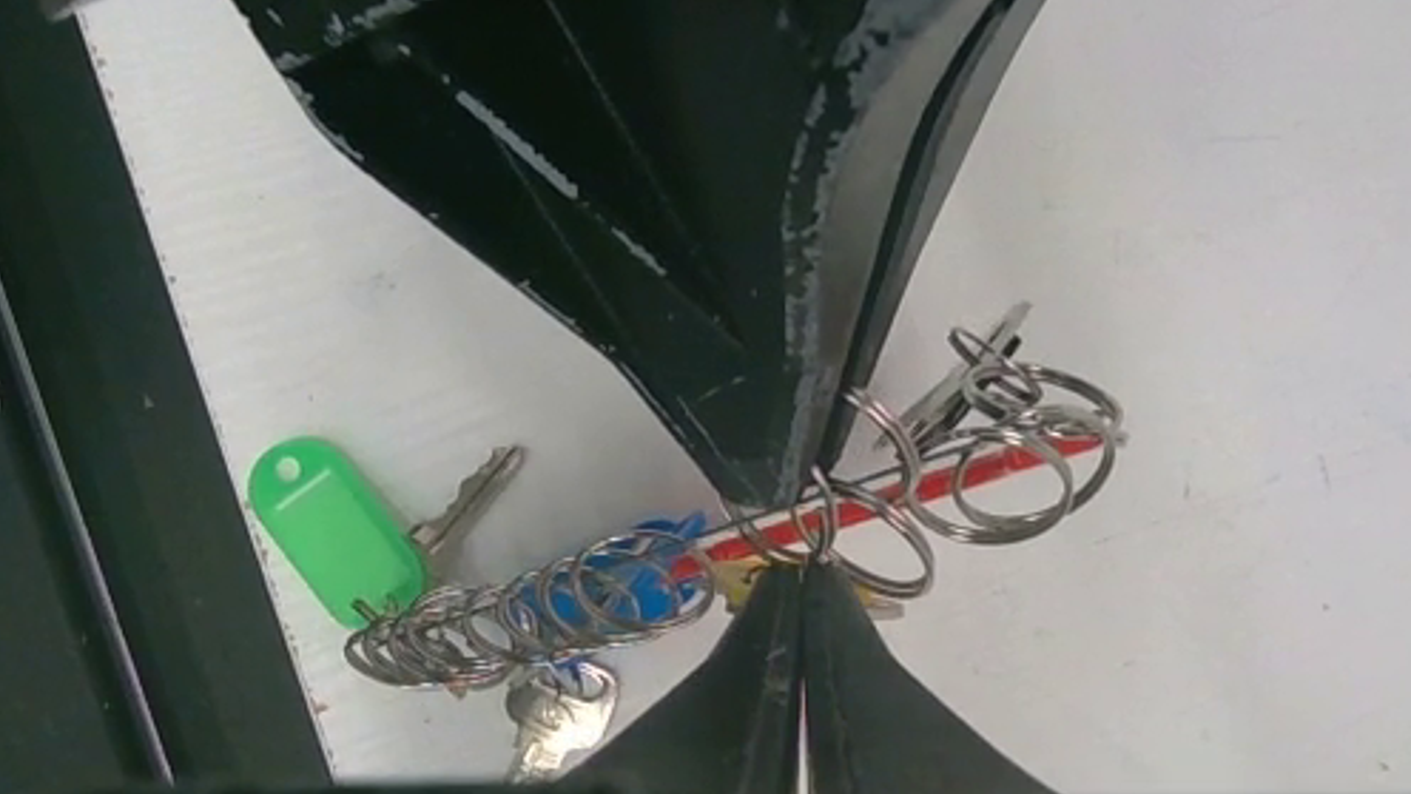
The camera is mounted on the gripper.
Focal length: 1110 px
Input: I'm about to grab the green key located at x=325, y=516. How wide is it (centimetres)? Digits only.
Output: 2.4
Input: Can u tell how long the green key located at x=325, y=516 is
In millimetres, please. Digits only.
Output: 45
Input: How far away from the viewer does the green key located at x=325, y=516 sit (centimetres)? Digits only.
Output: 24.5
